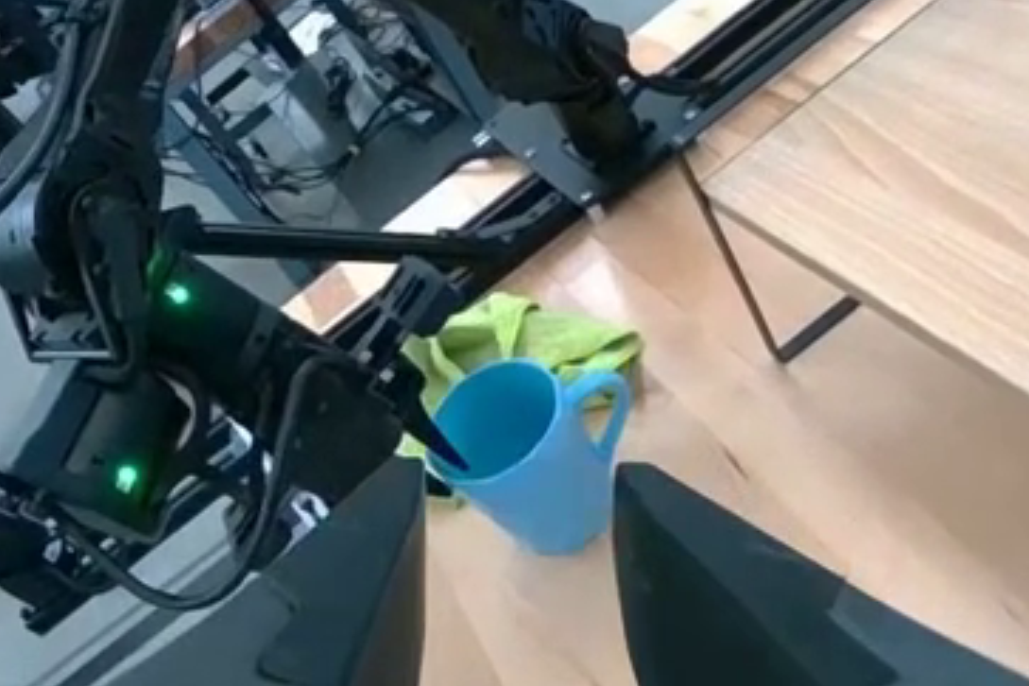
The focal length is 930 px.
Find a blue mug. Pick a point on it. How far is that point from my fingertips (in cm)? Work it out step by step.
Where the fingertips would meet: at (537, 493), depth ≈ 10.9 cm
Blue mug: at (534, 480), depth ≈ 50.7 cm
Ahead = object depth - fingertip depth = 50.7 - 10.9 = 39.8 cm
Right of the fingertips ≈ 3.7 cm
Down from the fingertips ≈ 6.1 cm
Distance = √(ahead² + right² + down²) = √(39.8² + 3.7² + 6.1²) = 40.4 cm
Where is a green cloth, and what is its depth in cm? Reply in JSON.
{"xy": [508, 327], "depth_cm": 66.7}
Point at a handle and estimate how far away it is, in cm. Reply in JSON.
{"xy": [602, 381], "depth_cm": 60.0}
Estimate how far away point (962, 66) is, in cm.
44.3
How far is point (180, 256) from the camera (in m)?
0.432
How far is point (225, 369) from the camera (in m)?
0.433
